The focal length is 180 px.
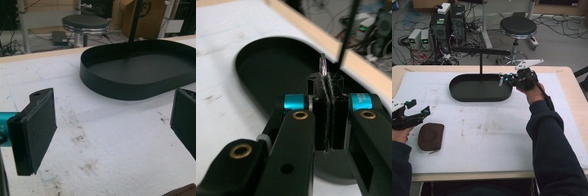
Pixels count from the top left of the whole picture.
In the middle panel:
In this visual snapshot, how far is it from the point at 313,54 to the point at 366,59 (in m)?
1.27

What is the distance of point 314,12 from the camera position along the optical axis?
6.383 ft

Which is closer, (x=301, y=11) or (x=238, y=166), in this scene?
(x=238, y=166)

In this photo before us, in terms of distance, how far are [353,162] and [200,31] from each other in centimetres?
43.6

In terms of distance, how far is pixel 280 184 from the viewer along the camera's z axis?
0.150 feet

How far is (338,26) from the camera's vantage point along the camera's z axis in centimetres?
178.1

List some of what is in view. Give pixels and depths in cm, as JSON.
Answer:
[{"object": "black oval tray", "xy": [260, 61], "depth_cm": 34.5}, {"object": "thin black rod", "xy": [346, 33], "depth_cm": 23.6}]

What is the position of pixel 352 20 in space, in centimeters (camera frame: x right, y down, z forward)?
(7.5, -9.9, 22.1)

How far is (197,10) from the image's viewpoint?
0.47 metres

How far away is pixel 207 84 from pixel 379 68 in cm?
137.3

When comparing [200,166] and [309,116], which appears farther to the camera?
[200,166]

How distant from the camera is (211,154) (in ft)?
0.76

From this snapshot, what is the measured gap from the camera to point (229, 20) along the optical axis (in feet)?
1.45

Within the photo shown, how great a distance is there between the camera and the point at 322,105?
0.09 meters

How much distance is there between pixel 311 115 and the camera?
0.245ft

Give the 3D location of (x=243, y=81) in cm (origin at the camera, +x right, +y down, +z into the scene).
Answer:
(-8.4, -2.8, 30.9)

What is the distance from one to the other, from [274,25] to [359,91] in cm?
27.4

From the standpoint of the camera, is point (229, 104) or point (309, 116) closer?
point (309, 116)
